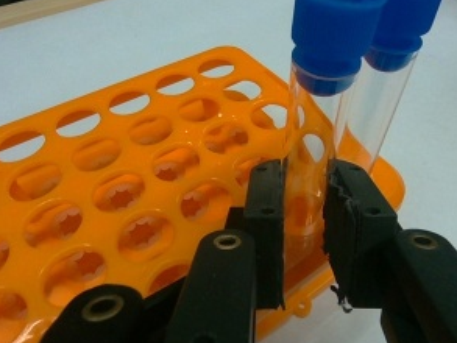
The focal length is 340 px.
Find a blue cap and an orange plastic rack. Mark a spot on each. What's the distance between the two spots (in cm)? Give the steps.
Blue cap: pixel (336, 14), depth ~ 5.2 cm
Orange plastic rack: pixel (89, 189), depth ~ 12.0 cm
Offset in the image plane ~ 8.1 cm
Depth offset = 12.0 - 5.2 = 6.8 cm
Straight-line distance = sqrt(offset in the image plane**2 + depth offset**2) = sqrt(8.1**2 + 6.8**2) = 10.6 cm
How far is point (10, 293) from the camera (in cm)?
9.8
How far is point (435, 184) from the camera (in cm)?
18.5
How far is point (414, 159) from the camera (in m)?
0.20
